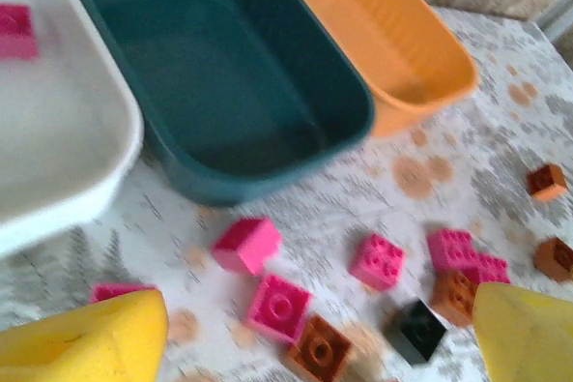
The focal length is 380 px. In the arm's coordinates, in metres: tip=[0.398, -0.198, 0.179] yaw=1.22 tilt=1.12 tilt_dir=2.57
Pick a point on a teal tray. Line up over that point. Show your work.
Teal tray: at (221, 60)
Spot straight below the gripper: (208, 377)
Error right in the image ≈ -0.027 m (measured in the arm's xy plane; from this camera angle, the point appears right of the landing spot)
Error up in the image ≈ 0.247 m
Image right, in the arm's axes = (cos(yaw), sin(yaw)) = (cos(1.22), sin(1.22)) = (0.344, 0.939)
Image up, in the arm's axes = (-sin(yaw), cos(yaw)) = (-0.939, 0.344)
Move = error right · image right + error up · image up = -0.027 · (0.344, 0.939) + 0.247 · (-0.939, 0.344) = (-0.241, 0.060) m
New position = tip + move = (0.398, -0.198) + (-0.241, 0.060) = (0.157, -0.138) m
Distance to move = √((-0.241)² + 0.060²) = 0.248 m
Lined up before the move (within 0.02 m)? 0.248 ≥ 0.02, so no
